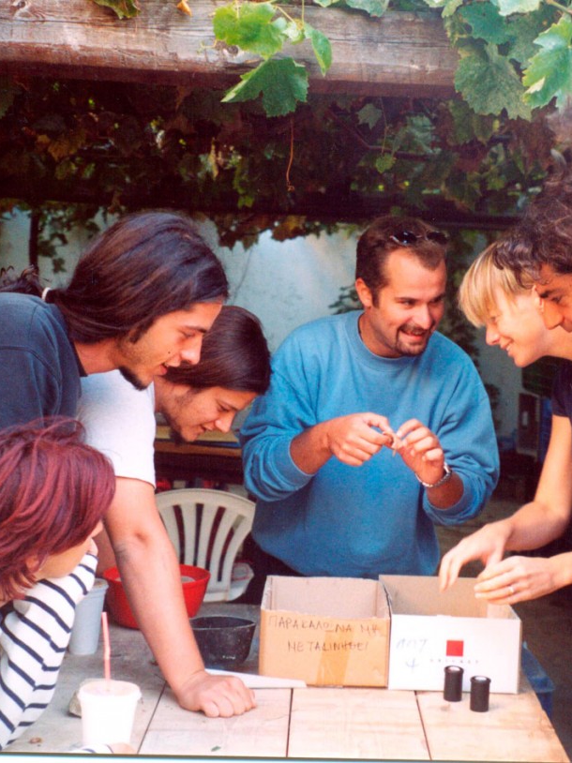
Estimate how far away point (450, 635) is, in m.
2.115
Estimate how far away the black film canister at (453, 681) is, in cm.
207.2
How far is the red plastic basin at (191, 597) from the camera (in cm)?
251.0
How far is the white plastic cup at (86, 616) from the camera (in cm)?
232.8
